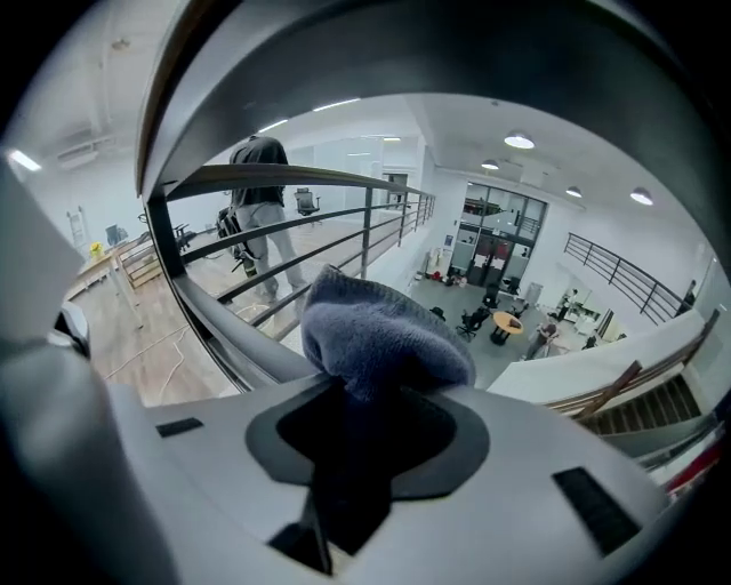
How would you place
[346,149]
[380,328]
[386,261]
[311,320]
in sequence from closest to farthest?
[380,328]
[311,320]
[386,261]
[346,149]

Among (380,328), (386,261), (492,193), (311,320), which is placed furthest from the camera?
(492,193)

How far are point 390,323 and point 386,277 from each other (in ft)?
5.787

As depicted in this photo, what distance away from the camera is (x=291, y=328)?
91.2cm

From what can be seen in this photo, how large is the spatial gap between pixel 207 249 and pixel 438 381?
659 mm

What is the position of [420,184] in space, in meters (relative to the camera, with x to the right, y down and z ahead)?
(1.492, -2.810, 4.154)

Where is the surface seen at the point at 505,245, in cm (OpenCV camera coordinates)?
(564.5, -175.2, 577.4)

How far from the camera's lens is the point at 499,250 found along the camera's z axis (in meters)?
5.957

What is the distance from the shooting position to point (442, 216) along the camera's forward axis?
250.03 inches

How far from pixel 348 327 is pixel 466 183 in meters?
7.788

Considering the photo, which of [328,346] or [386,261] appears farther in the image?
[386,261]

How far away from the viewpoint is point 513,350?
4.046 metres

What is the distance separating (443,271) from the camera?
7.208 meters

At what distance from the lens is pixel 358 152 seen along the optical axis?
14.049 ft

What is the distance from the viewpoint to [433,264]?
728.0 cm

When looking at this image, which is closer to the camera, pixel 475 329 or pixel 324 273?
pixel 324 273

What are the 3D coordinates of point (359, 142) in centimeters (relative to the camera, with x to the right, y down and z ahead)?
(-18.7, -423.8, 413.7)

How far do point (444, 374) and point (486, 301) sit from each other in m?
6.865

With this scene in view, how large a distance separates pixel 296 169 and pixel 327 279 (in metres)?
0.753

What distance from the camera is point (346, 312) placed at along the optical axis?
10.2 cm

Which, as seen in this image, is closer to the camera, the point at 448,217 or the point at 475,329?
the point at 475,329

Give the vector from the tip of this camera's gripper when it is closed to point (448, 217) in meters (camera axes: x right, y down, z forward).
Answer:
(3.329, -2.901, 6.188)

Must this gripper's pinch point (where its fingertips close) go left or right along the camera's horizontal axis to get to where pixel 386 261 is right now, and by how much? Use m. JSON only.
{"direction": "right", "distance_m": 0.274}

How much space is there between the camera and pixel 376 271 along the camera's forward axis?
1.904 meters

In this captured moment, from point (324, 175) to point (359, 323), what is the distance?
3.056 feet

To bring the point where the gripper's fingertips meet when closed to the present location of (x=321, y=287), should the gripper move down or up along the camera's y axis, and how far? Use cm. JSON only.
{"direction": "up", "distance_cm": 5.4}

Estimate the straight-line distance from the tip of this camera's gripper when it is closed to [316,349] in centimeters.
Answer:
2.9
